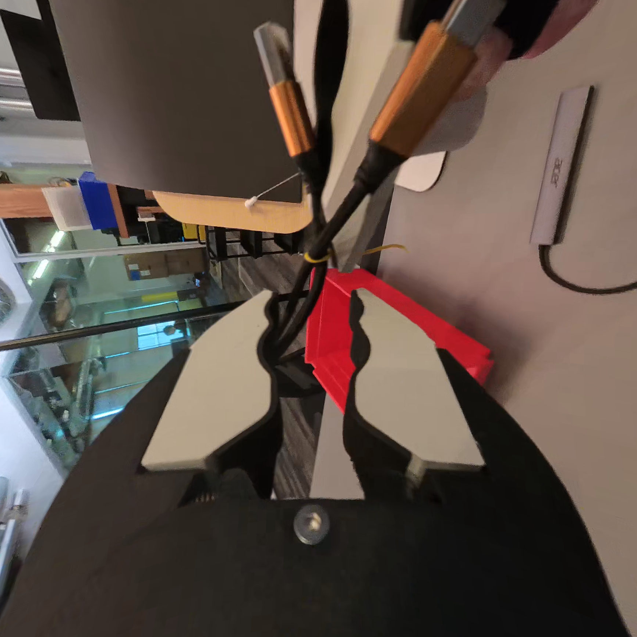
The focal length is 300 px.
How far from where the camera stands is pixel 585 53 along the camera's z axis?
0.238 metres

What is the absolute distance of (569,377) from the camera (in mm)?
290

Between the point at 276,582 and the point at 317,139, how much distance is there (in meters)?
0.114

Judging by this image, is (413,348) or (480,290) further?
(480,290)

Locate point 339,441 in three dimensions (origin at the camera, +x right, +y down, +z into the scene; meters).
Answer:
(0.065, 0.381, 0.913)

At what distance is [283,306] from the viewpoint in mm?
1938

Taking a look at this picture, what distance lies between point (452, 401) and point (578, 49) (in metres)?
0.337

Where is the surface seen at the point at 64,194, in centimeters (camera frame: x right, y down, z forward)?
(-105.2, -51.4, 121.6)

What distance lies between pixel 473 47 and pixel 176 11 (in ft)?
1.255

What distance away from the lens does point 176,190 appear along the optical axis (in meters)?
0.380

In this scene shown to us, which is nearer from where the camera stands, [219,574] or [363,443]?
[219,574]

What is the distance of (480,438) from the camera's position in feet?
0.219

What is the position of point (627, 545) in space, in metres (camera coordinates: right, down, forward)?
(0.283, 0.209, 0.275)

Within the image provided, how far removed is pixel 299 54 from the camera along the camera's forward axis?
0.105 metres

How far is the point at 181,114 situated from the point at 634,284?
1.537ft

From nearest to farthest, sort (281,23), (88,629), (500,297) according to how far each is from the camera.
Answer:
(88,629), (281,23), (500,297)

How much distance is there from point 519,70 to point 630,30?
0.077 metres

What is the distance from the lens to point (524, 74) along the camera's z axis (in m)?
0.275

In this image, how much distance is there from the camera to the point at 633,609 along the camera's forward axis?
0.917 feet

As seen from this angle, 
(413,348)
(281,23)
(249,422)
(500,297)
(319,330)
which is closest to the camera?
(249,422)

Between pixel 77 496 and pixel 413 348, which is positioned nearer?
pixel 77 496

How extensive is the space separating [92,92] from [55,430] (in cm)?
506.4

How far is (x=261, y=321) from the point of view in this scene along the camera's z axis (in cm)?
10.3
